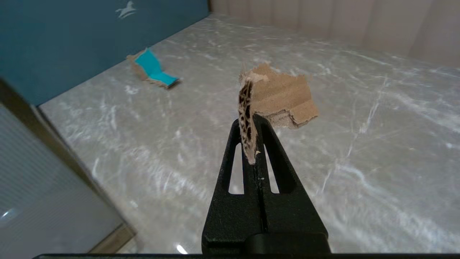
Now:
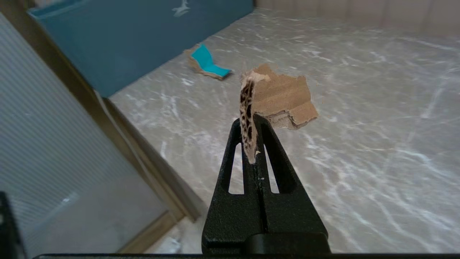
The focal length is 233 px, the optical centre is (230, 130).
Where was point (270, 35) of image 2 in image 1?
[222, 42]
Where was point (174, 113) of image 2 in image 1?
[112, 125]
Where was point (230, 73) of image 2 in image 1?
[178, 82]
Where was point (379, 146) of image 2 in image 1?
[319, 162]
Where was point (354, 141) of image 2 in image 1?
[297, 157]
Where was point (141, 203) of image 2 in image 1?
[92, 217]
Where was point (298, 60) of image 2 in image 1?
[248, 70]
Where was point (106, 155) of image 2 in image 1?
[47, 168]
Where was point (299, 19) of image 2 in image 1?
[252, 27]
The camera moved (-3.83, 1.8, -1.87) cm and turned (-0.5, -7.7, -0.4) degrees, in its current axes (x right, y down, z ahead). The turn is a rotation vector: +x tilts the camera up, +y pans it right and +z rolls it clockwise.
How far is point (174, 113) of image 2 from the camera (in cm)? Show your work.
Same point in image 1: (112, 125)
Lens distortion: small
Without the rotation = (112, 125) rotated by (0.5, 7.7, 0.4) degrees = (149, 123)
Shift in x = 149 − 174 = -25 px
Pixels from centre = 149 − 230 = -81 px
Depth = (focal length × move right − pixels from centre × move ahead) / shift = (233 × (-3.83) − (-81) × (-1.87)) / (-25) = (-892.39 − 151.47) / (-25) = -1043.86 / (-25) = 41.8 cm
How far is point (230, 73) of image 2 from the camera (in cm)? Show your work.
Same point in image 1: (178, 82)
Lens distortion: small
Without the rotation = (178, 82) rotated by (0.5, 7.7, 0.4) degrees = (210, 81)
Shift in x = 210 − 230 = -20 px
Pixels from centre = 210 − 230 = -20 px
Depth = (focal length × move right − pixels from centre × move ahead) / shift = (233 × (-3.83) − (-20) × (-1.87)) / (-20) = (-892.39 − 37.4) / (-20) = -929.79 / (-20) = 46.5 cm
